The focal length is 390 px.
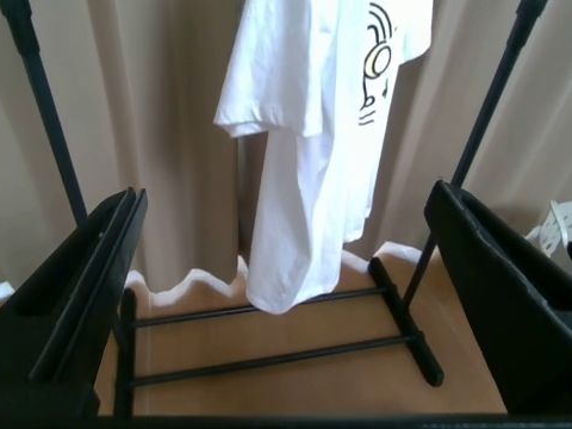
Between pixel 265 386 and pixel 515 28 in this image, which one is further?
pixel 265 386

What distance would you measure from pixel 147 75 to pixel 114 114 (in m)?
0.117

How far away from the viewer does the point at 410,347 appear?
1.078m

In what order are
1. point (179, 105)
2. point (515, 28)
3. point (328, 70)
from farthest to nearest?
point (179, 105)
point (515, 28)
point (328, 70)

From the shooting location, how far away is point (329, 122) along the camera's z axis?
51.1 cm

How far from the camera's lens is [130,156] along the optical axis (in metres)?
0.850

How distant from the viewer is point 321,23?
0.429 metres

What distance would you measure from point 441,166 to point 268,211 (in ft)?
1.879

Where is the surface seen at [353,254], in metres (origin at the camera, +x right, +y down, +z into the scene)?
(0.216, 0.129, 1.268)

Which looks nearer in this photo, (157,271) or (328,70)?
(328,70)

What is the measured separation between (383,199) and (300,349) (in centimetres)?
47.0

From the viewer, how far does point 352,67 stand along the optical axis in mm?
485

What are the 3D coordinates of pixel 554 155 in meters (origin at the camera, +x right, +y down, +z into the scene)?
(0.684, -0.151, 1.025)

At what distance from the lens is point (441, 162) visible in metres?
1.014

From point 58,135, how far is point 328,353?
82.5cm

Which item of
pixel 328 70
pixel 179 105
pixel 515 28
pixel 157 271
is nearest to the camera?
pixel 328 70

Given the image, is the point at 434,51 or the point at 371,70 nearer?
the point at 371,70

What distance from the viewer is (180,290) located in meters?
1.151

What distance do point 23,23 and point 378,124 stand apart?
56.8 centimetres

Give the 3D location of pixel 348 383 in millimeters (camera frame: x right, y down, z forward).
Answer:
(157, 428, 984)

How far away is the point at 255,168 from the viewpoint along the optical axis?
36.99 inches

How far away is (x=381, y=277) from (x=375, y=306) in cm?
10.0

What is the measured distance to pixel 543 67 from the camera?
2.878 ft
